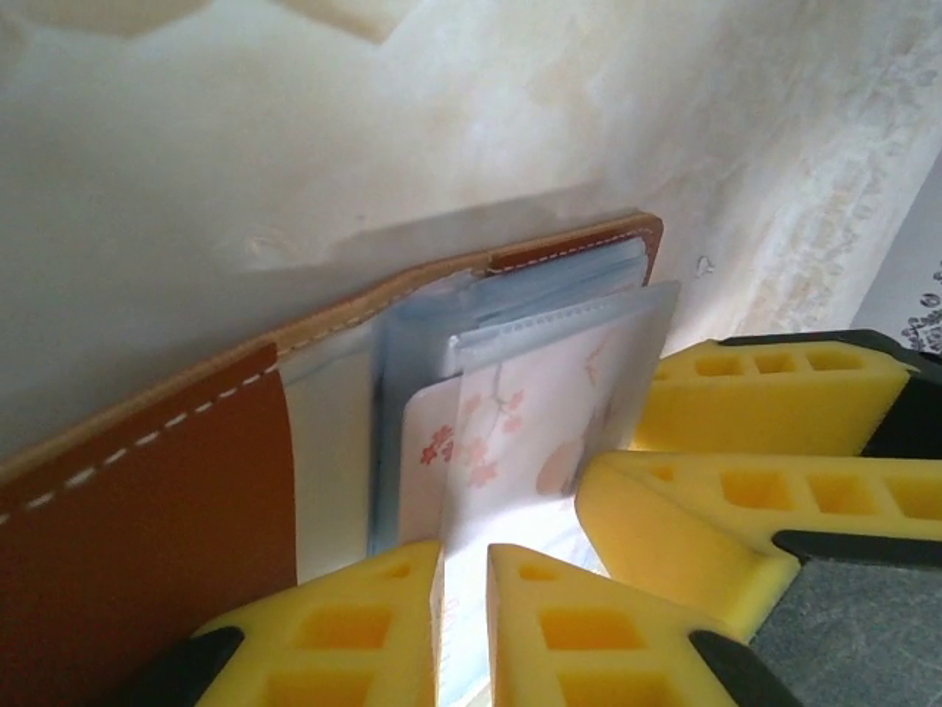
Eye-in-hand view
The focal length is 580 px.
**Question:** To aim the TCP right at the whitish credit card at (515, 413), is that up or down in the image?
**Answer:** up

**Question:** TCP to the card holder at (147, 500), side/vertical/depth components? Report lengths in metres. Roughly is fine. Use signs: + is right and down and forward.
**Answer:** (-0.03, -0.03, -0.02)

**Question:** How far must the end effector move forward until its tips are level with the whitish credit card at (515, 413)? Report lengths in metres. Roughly is fine.
**Answer:** 0.01

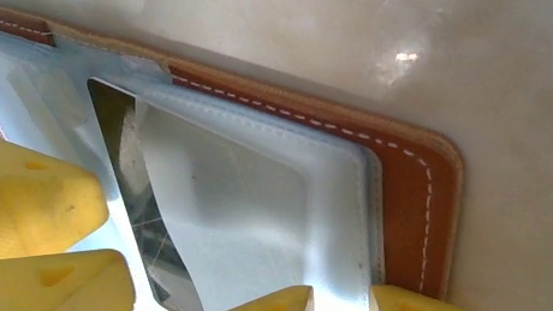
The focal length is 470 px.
**Question:** To aim the TCP right at the dark card at (124, 154), is that up or down in the image?
**Answer:** up

**Question:** How far must the end effector move forward until its tips are level with the dark card at (124, 154)? Report lengths in metres. Roughly is fine.
**Answer:** 0.03

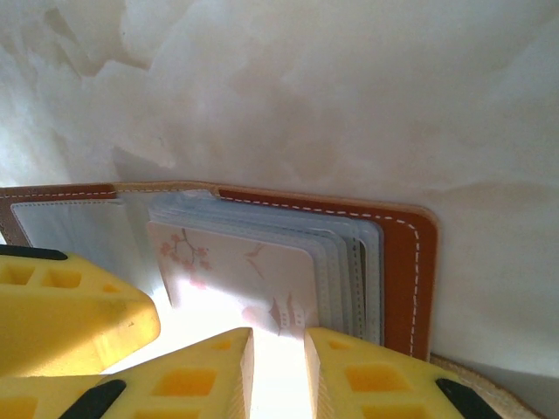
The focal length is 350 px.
**Question:** To aim the TCP right at the pocket at (236, 271), is that up or down in the image?
**Answer:** up

